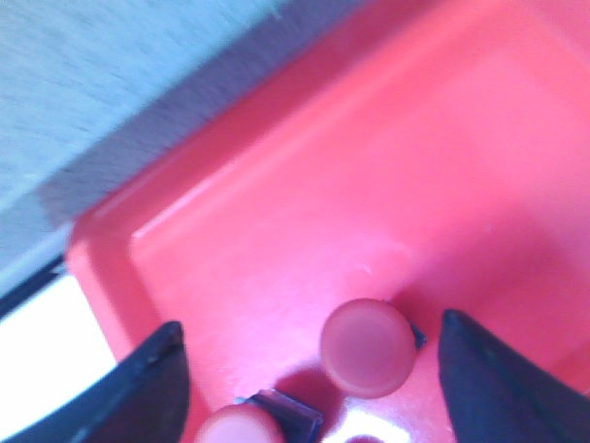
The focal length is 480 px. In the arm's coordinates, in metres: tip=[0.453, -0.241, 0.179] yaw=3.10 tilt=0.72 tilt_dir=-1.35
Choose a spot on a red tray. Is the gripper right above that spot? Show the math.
Red tray: at (388, 165)
Going straight down, the gripper lands at: (361, 364)
Offset right in the image ≈ 0.012 m
Offset up in the image ≈ 0.112 m
Image right, in the arm's axes = (cos(yaw), sin(yaw)) = (cos(3.10), sin(3.10)) = (-0.999, 0.042)
Image up, in the arm's axes = (-sin(yaw), cos(yaw)) = (-0.042, -0.999)
Move = offset right × image right + offset up × image up = 0.012 × (-0.999, 0.042) + 0.112 × (-0.042, -0.999) = (-0.017, -0.111) m
Goal = tip + move = (0.453, -0.241) + (-0.017, -0.111) = (0.436, -0.352) m
Distance to move = √((-0.017)² + (-0.111)²) = 0.112 m
Lined up (within 0.02 m)? 0.112 ≥ 0.02, so no
